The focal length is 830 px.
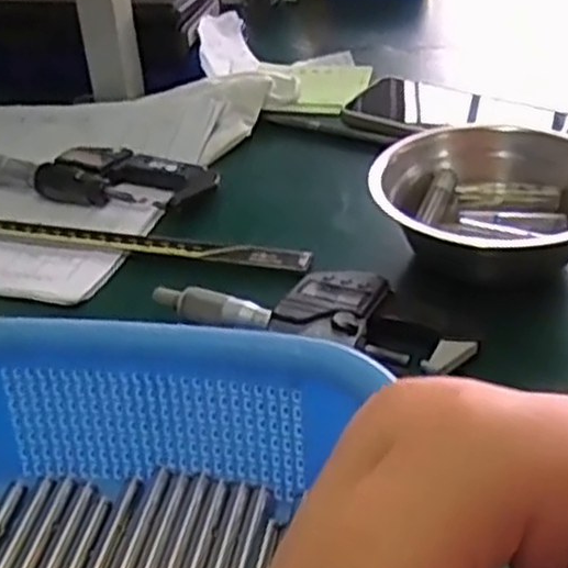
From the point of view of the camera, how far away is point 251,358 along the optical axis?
0.980 feet

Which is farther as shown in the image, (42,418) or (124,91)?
(124,91)

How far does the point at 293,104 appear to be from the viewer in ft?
1.992

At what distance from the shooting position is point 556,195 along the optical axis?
455mm

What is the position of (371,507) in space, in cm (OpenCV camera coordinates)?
(1.5, 3.8, 14.4)

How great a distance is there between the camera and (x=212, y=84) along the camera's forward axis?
58.5 cm

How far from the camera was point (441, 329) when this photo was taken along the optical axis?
395mm

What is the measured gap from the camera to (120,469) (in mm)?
336

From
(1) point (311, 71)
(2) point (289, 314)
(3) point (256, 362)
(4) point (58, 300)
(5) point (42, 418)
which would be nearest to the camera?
(3) point (256, 362)

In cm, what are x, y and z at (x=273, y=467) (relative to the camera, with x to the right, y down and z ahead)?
(-0.4, 6.9, 32.0)

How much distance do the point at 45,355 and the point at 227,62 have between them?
393 mm

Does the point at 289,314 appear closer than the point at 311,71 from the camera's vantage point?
Yes

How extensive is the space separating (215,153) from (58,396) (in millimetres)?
269

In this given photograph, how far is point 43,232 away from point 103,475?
0.667 ft

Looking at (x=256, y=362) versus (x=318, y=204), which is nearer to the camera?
(x=256, y=362)

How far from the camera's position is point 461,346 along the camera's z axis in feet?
1.253

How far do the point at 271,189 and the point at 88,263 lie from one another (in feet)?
0.423

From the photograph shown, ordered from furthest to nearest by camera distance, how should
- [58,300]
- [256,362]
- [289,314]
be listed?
1. [58,300]
2. [289,314]
3. [256,362]

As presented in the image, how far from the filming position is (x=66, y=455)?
336 mm

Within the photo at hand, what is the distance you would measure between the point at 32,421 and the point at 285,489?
10.2cm

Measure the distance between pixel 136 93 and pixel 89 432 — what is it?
0.361 m

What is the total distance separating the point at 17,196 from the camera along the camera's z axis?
536mm

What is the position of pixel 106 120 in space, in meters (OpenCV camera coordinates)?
(-0.128, -0.118, 0.595)
